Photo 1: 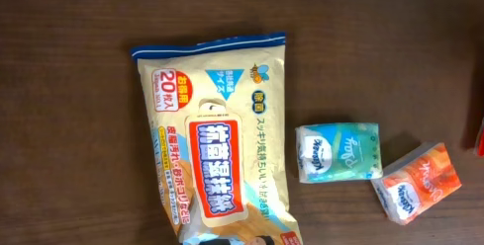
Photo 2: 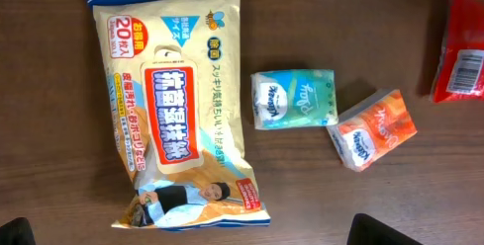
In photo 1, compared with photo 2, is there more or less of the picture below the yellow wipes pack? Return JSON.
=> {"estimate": "less"}
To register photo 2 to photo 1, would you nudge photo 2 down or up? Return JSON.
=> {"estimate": "down"}
